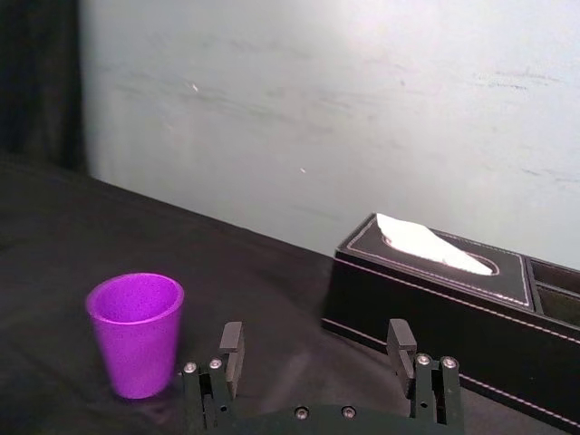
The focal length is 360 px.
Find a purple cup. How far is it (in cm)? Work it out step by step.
Pixel: (133, 308)
Edges: (126, 274), (164, 387)
Apparent span = √((164 − 126)² + (387 − 274)²) = 119 px
Actual span ≈ 9.5 cm
Distance = focal length × actual span ÷ apparent span = 360 × 9.5 ÷ 119 = 28.7 cm
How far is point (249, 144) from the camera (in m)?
0.842
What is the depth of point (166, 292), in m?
0.295
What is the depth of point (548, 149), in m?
0.575
